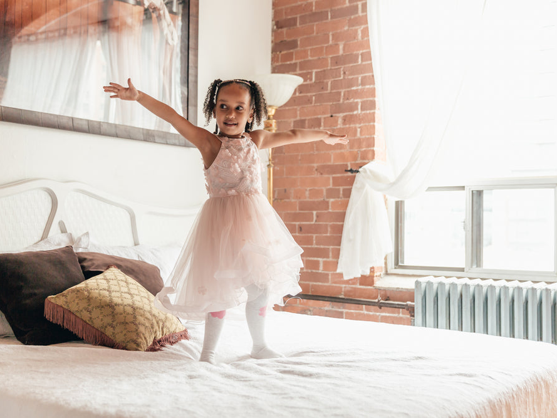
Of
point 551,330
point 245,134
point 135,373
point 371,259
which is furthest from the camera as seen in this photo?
point 371,259

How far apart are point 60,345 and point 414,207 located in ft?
7.66

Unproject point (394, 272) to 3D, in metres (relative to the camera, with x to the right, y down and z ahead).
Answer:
(0.73, 0.40, 3.53)

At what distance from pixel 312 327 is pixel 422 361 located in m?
0.69

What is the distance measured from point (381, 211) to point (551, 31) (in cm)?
133

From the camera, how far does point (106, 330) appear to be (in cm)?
189

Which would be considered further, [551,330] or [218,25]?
[218,25]

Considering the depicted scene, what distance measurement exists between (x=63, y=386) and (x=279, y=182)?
260cm

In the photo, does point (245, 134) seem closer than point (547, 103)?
Yes

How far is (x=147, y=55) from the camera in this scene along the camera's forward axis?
2.99m

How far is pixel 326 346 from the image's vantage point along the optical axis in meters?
1.97

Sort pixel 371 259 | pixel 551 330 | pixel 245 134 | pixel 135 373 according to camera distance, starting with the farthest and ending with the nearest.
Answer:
pixel 371 259 → pixel 551 330 → pixel 245 134 → pixel 135 373

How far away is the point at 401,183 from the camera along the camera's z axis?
10.6 feet

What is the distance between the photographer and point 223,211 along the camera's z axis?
1.92 m

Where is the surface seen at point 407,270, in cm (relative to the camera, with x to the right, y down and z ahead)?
(81, 38, 349)

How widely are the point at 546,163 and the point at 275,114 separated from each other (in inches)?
68.6

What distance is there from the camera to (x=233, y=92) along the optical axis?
2.00 metres

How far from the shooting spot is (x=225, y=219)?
1.89 meters

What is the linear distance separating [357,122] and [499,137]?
0.84 metres

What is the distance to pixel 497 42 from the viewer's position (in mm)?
3143

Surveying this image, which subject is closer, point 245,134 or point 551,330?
point 245,134

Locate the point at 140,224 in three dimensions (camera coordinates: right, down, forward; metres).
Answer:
(-0.72, 0.08, 2.88)

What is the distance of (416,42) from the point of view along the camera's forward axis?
3.28m
